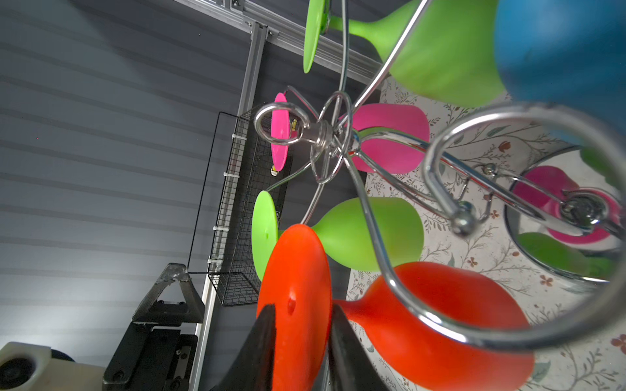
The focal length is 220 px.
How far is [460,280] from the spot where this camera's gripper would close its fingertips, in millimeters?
112

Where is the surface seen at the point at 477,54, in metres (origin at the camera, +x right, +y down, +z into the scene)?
(0.135, -0.098, 0.168)

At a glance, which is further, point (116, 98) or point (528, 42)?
point (116, 98)

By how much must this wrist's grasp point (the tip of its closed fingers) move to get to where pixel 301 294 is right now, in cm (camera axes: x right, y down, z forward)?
(0.1, -0.6, 0.7)

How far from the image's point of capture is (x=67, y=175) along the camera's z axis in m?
0.453

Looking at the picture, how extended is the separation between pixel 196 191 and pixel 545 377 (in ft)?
2.094

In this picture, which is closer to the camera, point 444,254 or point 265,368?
point 265,368

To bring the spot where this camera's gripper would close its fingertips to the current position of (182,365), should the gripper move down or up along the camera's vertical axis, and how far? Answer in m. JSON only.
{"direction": "down", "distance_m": 0.110}

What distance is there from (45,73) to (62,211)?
10.32 inches

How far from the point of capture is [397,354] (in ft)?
0.414

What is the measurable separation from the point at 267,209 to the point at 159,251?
45.8 centimetres

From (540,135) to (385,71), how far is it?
0.339 meters

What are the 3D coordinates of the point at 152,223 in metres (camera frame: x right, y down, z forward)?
(-0.343, 0.071, 0.507)

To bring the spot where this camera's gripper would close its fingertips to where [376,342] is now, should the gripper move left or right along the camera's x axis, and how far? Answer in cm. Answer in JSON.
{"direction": "right", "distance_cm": 4.6}

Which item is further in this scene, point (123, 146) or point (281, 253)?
point (123, 146)

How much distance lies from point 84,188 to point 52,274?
17.5cm

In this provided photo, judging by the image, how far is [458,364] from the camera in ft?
0.389

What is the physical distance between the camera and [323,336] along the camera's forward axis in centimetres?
8.0

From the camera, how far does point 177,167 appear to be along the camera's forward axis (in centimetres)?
52.0

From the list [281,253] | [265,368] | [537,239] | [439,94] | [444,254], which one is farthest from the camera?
[444,254]

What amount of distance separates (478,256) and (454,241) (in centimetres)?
4.1

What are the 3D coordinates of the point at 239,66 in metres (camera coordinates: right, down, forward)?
(-0.157, -0.295, 0.560)

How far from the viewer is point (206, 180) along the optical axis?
54.3 cm

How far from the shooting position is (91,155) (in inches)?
18.34

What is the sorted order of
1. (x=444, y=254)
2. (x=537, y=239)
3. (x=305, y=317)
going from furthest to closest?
(x=444, y=254)
(x=537, y=239)
(x=305, y=317)

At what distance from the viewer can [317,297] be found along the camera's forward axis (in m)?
0.089

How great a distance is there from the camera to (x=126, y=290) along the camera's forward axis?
1.619 ft
